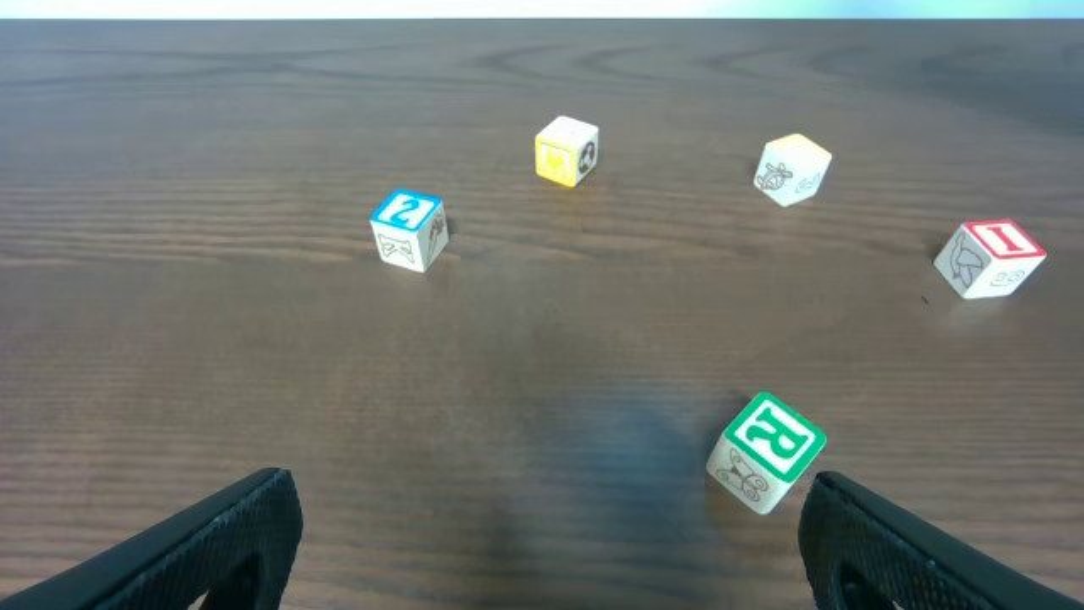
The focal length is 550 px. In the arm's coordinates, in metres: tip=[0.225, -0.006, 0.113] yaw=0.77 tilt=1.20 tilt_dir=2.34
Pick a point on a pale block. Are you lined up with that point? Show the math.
Pale block: at (409, 221)
Going straight down, the gripper lands: below the image
Gap right in the image ≈ -0.071 m
Gap up in the image ≈ 0.186 m
Image right, in the arm's axes = (cos(yaw), sin(yaw)) = (cos(0.77), sin(0.77)) = (0.718, 0.696)
Image up, in the arm's axes = (-sin(yaw), cos(yaw)) = (-0.696, 0.718)
Move = gap right * image right + gap up * image up = -0.071 * (0.718, 0.696) + 0.186 * (-0.696, 0.718) = (-0.180, 0.084) m
Target = tip + move = (0.225, -0.006) + (-0.180, 0.084) = (0.045, 0.078) m
Distance to move = sqrt((-0.180)^2 + 0.084^2) = 0.199 m
Lined up (within 0.02 m)? 0.199 >= 0.02, so no
